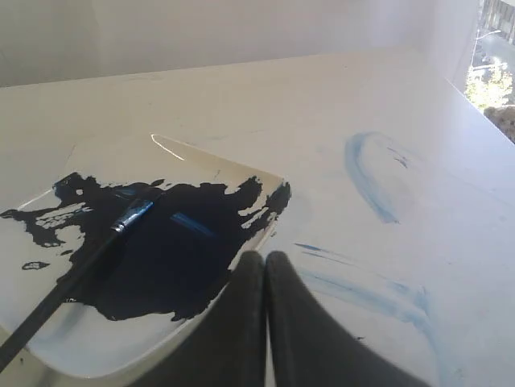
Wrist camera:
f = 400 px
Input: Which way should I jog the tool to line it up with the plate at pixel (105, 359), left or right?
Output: Left
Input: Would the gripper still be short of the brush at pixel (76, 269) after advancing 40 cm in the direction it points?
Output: No
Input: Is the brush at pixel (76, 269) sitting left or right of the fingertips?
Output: Left
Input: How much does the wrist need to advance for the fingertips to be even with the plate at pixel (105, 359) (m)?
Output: Roughly 0.111 m
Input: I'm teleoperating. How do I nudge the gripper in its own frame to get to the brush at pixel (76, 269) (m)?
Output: 0.148 m left, 0.113 m down, 0.183 m forward
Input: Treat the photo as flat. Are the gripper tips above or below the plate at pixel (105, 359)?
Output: Above
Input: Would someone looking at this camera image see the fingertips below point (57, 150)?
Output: Yes
